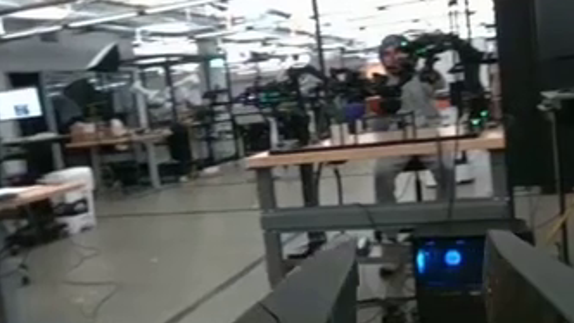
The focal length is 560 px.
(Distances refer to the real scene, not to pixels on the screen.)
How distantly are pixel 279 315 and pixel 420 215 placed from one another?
2432mm

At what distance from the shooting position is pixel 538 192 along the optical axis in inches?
111.23

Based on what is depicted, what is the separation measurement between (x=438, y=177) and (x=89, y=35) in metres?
4.401

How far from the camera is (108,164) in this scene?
237.07 inches

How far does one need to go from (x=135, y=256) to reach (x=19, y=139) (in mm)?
2078

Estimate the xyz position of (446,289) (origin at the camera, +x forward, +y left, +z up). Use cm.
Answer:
(225.0, -66.4, -53.1)

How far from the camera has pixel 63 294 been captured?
362.3 cm

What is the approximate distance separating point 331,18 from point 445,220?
1.853 meters

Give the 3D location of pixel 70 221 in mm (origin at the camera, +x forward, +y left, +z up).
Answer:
(4950, 1790, -506)

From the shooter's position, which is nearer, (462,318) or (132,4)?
(462,318)

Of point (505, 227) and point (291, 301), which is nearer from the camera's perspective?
point (291, 301)

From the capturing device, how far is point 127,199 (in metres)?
6.130

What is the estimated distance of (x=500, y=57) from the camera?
8.731ft

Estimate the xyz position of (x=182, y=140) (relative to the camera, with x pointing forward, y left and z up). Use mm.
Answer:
(6051, 1068, 218)

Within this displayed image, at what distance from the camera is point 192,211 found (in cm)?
532.2

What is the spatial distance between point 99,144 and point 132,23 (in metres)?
1.240

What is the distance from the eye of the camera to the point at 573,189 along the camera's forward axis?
274.8 centimetres

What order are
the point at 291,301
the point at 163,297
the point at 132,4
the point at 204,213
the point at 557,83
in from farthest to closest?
1. the point at 132,4
2. the point at 204,213
3. the point at 163,297
4. the point at 557,83
5. the point at 291,301

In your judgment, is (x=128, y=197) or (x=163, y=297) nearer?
(x=163, y=297)

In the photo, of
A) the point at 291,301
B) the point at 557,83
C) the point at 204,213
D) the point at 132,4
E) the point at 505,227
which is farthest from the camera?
the point at 132,4

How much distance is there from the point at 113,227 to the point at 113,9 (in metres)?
2.126

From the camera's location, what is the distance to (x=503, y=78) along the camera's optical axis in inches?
105.37

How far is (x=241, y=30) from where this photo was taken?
573.9cm
